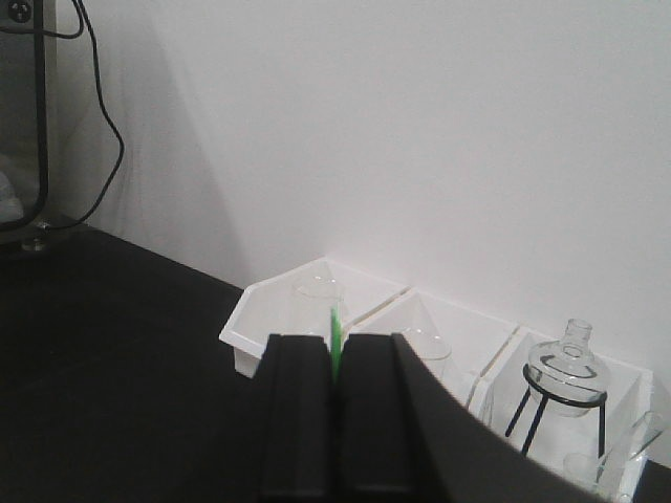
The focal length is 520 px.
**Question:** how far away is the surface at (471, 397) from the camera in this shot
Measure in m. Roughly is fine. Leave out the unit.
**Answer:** 0.54

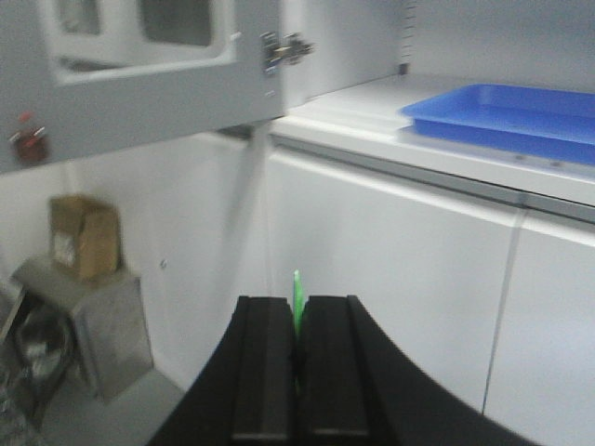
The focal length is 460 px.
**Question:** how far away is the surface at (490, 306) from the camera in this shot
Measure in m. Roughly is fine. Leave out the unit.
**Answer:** 0.59

